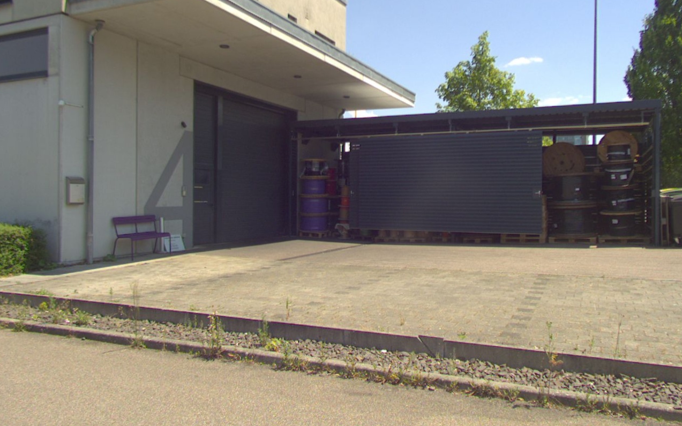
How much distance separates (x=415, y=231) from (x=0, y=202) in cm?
1023

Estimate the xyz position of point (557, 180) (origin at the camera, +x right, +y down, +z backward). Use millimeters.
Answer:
(5890, -858, -14365)

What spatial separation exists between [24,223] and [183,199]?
363cm

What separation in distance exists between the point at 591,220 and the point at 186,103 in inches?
431

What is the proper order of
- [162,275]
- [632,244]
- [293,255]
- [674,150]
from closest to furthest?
[162,275] < [293,255] < [632,244] < [674,150]

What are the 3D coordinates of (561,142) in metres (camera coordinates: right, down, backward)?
(6.93, -2.15, -16.56)

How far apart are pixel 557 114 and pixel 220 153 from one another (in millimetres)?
9448

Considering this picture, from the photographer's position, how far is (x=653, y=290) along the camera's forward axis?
24.5 ft

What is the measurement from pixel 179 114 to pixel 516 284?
8.87 m

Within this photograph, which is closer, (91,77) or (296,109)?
(91,77)

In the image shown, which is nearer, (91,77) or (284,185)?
(91,77)

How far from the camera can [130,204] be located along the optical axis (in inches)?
462

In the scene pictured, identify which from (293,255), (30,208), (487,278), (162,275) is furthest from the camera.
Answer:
(293,255)

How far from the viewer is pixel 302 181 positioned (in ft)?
59.0

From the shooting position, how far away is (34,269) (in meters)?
9.85

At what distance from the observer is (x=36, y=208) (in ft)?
34.4

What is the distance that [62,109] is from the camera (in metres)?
10.2

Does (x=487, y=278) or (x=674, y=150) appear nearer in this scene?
(x=487, y=278)

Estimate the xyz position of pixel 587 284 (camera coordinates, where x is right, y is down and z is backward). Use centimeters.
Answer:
(366, 103, -787)

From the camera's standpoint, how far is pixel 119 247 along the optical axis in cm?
1151

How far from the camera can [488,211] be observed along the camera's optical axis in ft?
47.9

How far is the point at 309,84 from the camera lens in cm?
1584

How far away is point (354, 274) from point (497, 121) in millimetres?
8403
